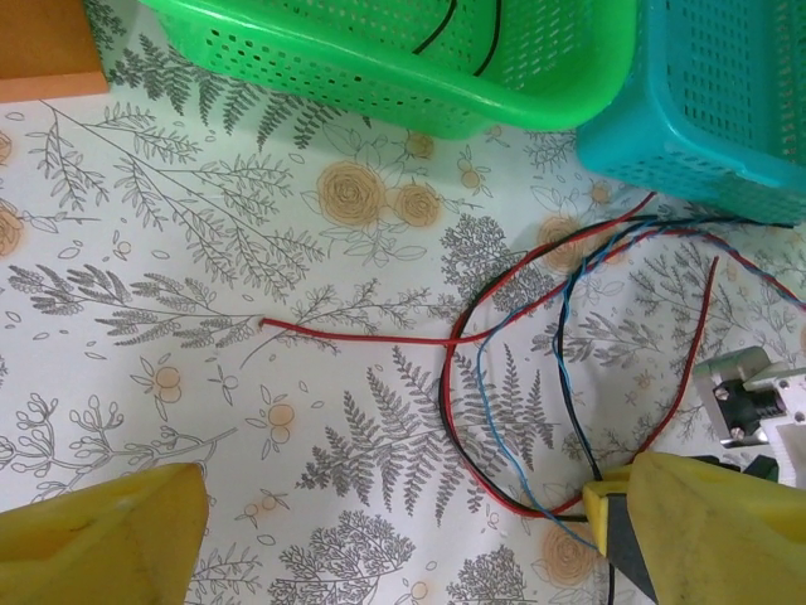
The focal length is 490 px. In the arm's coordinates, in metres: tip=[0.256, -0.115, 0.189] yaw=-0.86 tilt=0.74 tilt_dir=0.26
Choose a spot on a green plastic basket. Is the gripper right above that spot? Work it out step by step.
Green plastic basket: at (398, 62)
Where the gripper would land: (290, 434)
Error right in the image ~ 0.024 m
Error up in the image ~ 0.149 m
Image right, in the arm's axes = (cos(yaw), sin(yaw)) = (cos(-0.86), sin(-0.86)) = (0.652, -0.758)
Image up, in the arm's axes = (-sin(yaw), cos(yaw)) = (0.758, 0.652)
Move = error right * image right + error up * image up = 0.024 * (0.652, -0.758) + 0.149 * (0.758, 0.652) = (0.129, 0.079) m
Goal = tip + move = (0.256, -0.115) + (0.129, 0.079) = (0.385, -0.036) m
Distance to move = sqrt(0.129**2 + 0.079**2) = 0.151 m
Lined up (within 0.02 m)? 0.151 >= 0.02, so no
